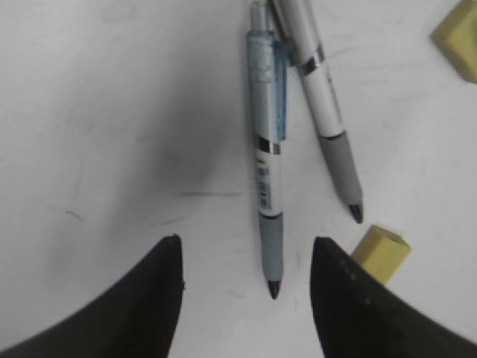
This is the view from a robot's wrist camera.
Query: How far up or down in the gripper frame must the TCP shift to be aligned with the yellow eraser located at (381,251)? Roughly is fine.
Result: down: 5 cm
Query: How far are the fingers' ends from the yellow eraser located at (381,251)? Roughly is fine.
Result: 12 cm
